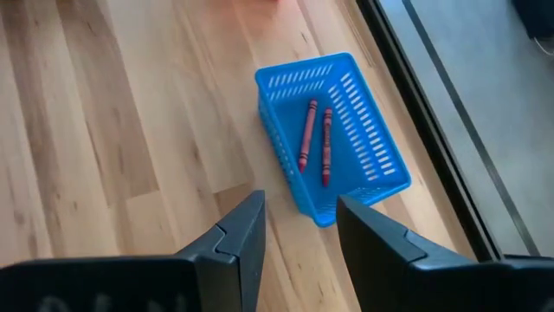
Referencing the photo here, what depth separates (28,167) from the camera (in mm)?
230

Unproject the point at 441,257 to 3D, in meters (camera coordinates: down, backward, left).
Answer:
(0.022, -0.061, -0.035)

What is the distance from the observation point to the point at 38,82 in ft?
0.821

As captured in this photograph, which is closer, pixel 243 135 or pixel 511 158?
pixel 243 135

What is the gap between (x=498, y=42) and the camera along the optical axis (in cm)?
197.3

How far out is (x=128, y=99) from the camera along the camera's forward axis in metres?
0.270

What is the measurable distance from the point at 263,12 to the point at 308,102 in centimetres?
13.1

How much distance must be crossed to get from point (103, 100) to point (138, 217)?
0.381 feet

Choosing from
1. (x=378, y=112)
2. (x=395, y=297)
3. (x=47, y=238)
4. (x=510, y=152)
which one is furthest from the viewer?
(x=510, y=152)

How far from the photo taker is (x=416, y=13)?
1.796 metres

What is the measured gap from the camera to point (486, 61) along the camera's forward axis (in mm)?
1877

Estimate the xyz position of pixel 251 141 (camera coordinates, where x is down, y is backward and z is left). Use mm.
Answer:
(-16, -297, 33)

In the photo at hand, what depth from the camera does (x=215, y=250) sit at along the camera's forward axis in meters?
0.061

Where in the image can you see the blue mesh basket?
[346, 148]

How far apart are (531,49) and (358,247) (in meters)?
2.823

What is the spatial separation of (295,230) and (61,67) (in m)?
0.272

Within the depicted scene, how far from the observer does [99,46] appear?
0.276 metres

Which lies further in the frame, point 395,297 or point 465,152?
point 465,152
